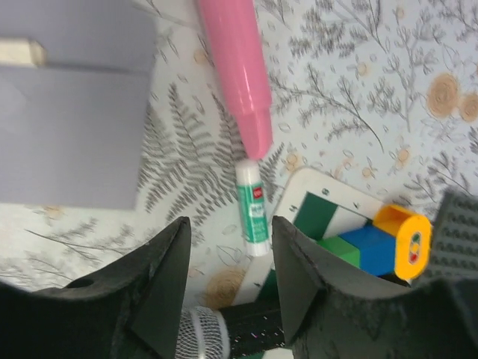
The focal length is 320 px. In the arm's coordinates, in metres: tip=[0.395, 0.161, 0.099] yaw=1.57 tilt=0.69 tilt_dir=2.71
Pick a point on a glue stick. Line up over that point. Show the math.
Glue stick: at (248, 171)
Going straight down, the gripper lands at: (188, 175)
Gap right in the picture ≈ 0.041 m
Gap up in the picture ≈ 0.003 m
Picture right, in the arm's axes = (cos(yaw), sin(yaw)) = (cos(1.57), sin(1.57)) = (0.001, 1.000)
Picture up, in the arm's axes = (-sin(yaw), cos(yaw)) = (-1.000, 0.001)
Move = gap right * picture right + gap up * picture up = 0.041 * (0.001, 1.000) + 0.003 * (-1.000, 0.001) = (-0.003, 0.041) m
Goal = tip + move = (0.395, 0.161) + (-0.003, 0.041) = (0.392, 0.202) m
Distance to move = sqrt((-0.003)^2 + 0.041^2) = 0.041 m
Lined up already (within 0.02 m)? 0.041 >= 0.02, so no
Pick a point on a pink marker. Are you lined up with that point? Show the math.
Pink marker: at (228, 15)
Going straight down, the gripper lands at: (188, 175)
Gap right in the picture ≈ 0.021 m
Gap up in the picture ≈ 0.103 m
Picture right, in the arm's axes = (cos(yaw), sin(yaw)) = (cos(1.57), sin(1.57)) = (0.001, 1.000)
Picture up, in the arm's axes = (-sin(yaw), cos(yaw)) = (-1.000, 0.001)
Move = gap right * picture right + gap up * picture up = 0.021 * (0.001, 1.000) + 0.103 * (-1.000, 0.001) = (-0.103, 0.021) m
Goal = tip + move = (0.395, 0.161) + (-0.103, 0.021) = (0.292, 0.182) m
Distance to move = sqrt((-0.103)^2 + 0.021^2) = 0.105 m
Lined up (within 0.02 m)? 0.105 >= 0.02, so no
